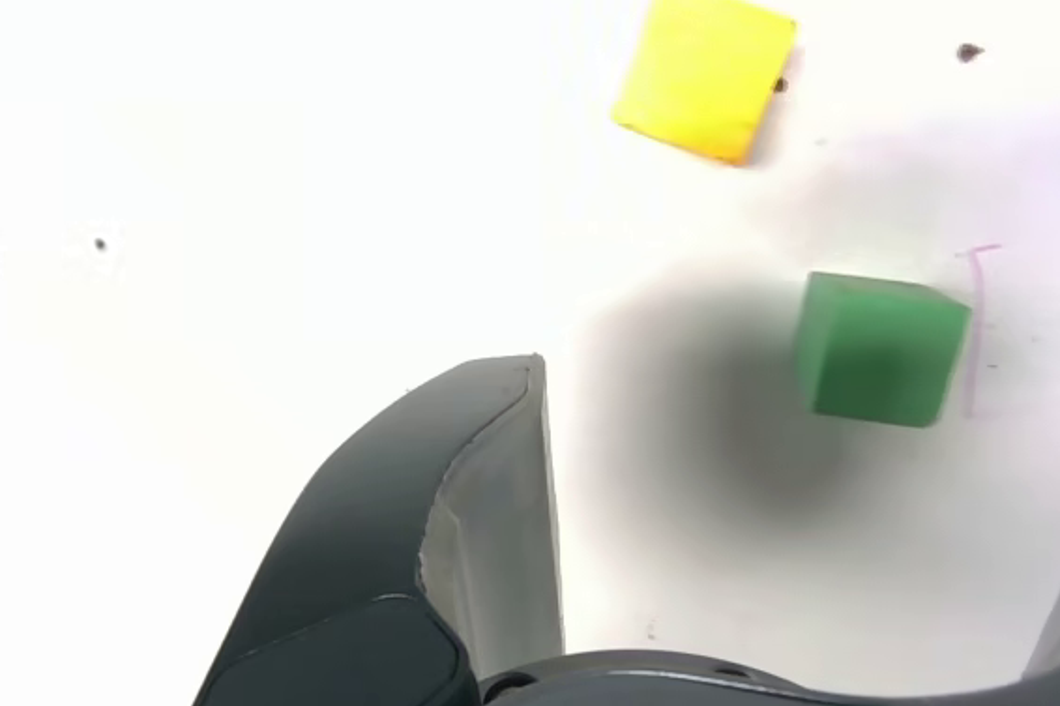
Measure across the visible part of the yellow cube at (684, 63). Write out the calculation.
Physical span ≈ 4.0 cm
Endpoints: (637, 46), (771, 96)
Span in the image = √((771 - 637)² + (96 - 46)²) = 143 px
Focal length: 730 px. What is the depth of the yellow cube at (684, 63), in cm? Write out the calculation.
Distance = focal length · physical span / span in the image = 730 · 4.0 / 143 = 20.4 cm
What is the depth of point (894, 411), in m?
0.233
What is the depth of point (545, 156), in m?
0.255
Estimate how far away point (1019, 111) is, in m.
0.231
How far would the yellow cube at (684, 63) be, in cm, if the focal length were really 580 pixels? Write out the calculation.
Distance = focal length · physical span / span in the image = 580 · 4.0 / 143 = 16.2 cm
